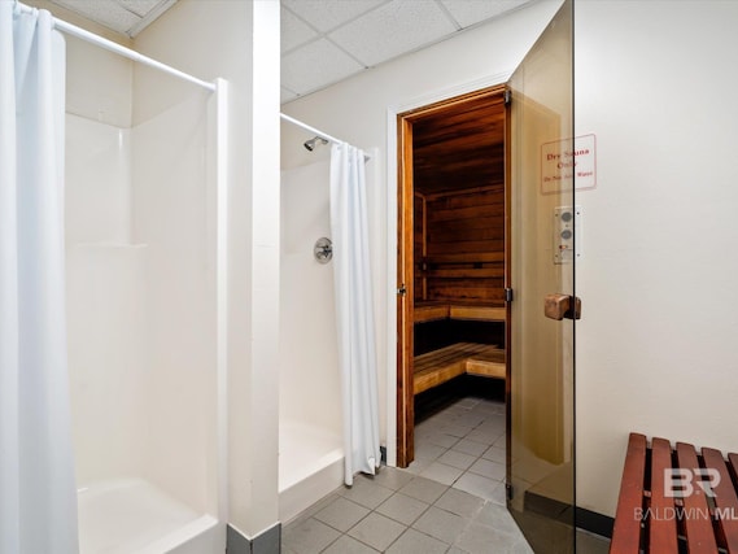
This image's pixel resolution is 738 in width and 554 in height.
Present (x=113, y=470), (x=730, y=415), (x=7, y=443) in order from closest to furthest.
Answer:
(x=7, y=443) < (x=730, y=415) < (x=113, y=470)

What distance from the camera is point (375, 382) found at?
223 centimetres

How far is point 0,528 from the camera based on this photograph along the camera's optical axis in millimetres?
1047

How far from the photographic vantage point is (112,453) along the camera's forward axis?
6.41ft

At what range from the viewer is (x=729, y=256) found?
4.50 feet

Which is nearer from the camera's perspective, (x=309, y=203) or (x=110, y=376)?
(x=110, y=376)

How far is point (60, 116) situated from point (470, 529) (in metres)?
2.27

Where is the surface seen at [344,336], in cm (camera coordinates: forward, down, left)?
(210, 33, 14)

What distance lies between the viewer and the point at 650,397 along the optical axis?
151 cm

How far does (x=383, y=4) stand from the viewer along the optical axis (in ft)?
6.01

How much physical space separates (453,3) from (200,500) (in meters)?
2.58

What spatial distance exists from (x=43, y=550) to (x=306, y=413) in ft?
4.97

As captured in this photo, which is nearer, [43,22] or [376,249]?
[43,22]

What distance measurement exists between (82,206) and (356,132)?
5.23 feet

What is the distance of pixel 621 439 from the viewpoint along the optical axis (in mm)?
1573

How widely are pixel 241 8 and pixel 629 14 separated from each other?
5.33 feet

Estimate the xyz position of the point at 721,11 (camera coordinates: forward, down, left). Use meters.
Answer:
(1.39, -1.01, -1.34)

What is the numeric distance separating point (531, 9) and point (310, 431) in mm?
2685

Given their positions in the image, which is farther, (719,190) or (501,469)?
(501,469)

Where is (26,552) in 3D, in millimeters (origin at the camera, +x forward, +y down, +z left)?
(1127, 810, 1007)

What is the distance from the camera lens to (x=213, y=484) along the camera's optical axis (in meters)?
1.56

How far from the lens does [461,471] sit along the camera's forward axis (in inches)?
87.1

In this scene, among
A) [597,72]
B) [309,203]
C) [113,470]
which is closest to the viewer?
[597,72]
